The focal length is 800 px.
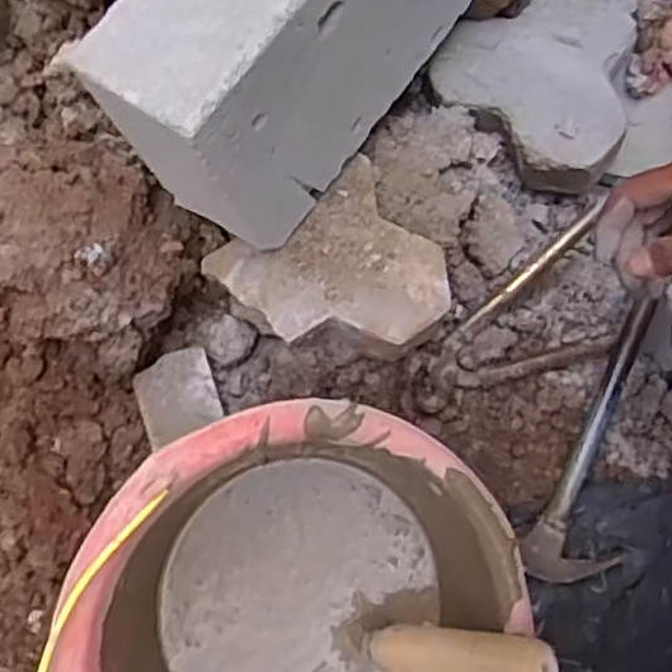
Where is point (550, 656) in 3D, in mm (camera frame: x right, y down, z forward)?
(126, 186, 481)

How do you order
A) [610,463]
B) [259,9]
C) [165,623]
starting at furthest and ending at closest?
1. [610,463]
2. [165,623]
3. [259,9]

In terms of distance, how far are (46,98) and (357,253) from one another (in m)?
0.342

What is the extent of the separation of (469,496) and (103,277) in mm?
313

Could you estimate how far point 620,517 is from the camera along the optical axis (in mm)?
686

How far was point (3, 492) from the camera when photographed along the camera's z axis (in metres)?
0.721

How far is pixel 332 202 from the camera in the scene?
0.654 m

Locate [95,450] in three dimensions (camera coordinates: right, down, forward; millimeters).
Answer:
(-204, 95, 697)

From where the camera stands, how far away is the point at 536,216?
2.539 ft

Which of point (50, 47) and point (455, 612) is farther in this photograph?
point (50, 47)

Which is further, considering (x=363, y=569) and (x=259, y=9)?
(x=363, y=569)

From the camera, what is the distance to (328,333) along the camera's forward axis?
697 millimetres

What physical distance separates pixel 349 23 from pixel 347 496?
0.349 m

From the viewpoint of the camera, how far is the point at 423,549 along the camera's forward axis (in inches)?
24.46

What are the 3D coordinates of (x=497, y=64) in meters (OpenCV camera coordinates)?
(0.152, -0.256, 0.732)

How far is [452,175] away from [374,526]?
31.9 cm

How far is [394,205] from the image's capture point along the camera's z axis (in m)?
0.703

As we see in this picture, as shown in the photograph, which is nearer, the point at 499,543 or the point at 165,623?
the point at 499,543

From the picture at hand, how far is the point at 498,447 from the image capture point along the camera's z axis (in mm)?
709

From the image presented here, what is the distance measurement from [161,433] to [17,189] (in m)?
0.225

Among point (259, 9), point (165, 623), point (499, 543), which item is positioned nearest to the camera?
point (259, 9)

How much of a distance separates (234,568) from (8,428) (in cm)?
24.2

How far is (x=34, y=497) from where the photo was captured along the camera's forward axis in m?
0.675
